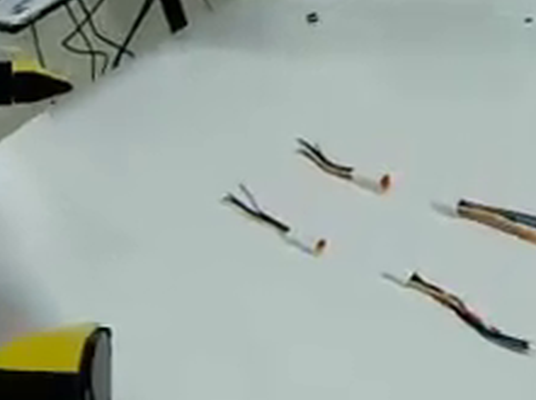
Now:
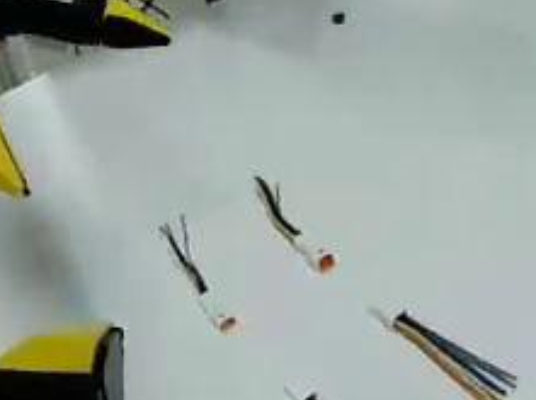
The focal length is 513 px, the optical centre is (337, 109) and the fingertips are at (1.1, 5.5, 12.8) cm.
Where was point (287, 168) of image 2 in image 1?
[319, 130]
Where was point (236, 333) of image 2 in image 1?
[328, 251]
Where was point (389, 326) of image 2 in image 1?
[453, 213]
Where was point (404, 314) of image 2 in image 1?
[463, 201]
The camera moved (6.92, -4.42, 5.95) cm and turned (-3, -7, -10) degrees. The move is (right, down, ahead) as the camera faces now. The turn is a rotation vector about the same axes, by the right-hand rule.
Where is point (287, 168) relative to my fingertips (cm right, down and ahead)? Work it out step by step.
Same point in image 1: (319, 130)
Lens distortion: small
Without the rotation = (319, 130) rotated by (3, 7, 10) degrees = (380, 105)
Disparity in x = 380 − 287 = 93 px
Pixels from centre = 380 − 337 = 43 px
Depth = (focal length × move right − pixels from centre × move ahead) ÷ disparity = (513 × 6.92 − 43 × 5.95) ÷ 93 = (3549.96 − 255.85) ÷ 93 = 3294.11 ÷ 93 = 35.4 cm
Right of the camera = (x − centre x) × depth ÷ focal length = (287 − 337) × 35.4 ÷ 513 = -3.5 cm
Down from the camera = (y − centre y) × depth ÷ focal length = (168 − 109) × 35.4 ÷ 513 = 4.1 cm
Offset = (right, down, depth) − fingertips = (-3.5, 4.1, 35.4) − (1.1, 5.5, 12.8) = (-4.6, -1.4, 22.6) cm
Between the fingers? no
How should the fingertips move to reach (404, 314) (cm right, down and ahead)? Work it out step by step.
Same point in image 1: (463, 201)
Lens distortion: too large to triangulate
Estimated depth ≈ 23.6 cm
Right of the camera ≈ 3.3 cm
Down from the camera ≈ 10.1 cm
Offset = (right, down, depth) − fingertips = (3.3, 10.1, 23.6) − (1.1, 5.5, 12.8) = (2.2, 4.6, 10.8) cm
Between the fingers? no
